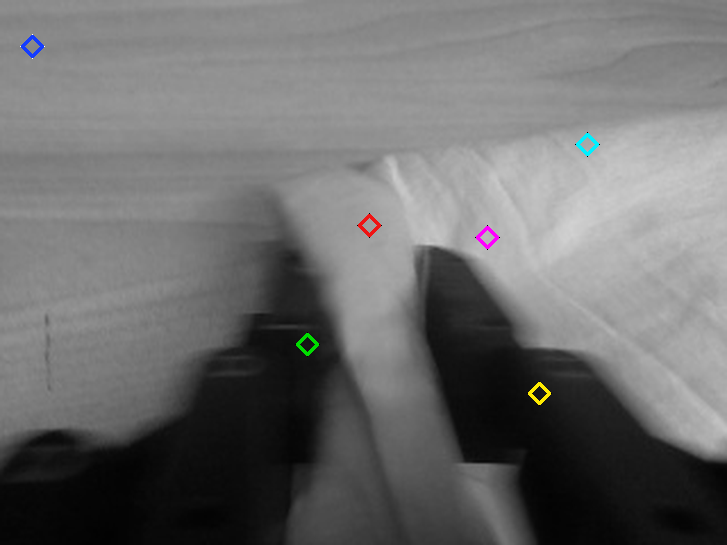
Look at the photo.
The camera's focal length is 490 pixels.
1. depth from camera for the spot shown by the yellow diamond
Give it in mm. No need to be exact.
67 millimetres
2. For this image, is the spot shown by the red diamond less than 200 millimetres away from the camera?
yes
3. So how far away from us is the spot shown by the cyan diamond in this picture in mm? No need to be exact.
163 millimetres
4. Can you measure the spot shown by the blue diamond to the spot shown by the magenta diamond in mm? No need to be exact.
122 millimetres
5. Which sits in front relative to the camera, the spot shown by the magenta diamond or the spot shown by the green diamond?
the spot shown by the green diamond
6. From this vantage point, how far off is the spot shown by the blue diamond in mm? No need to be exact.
117 millimetres
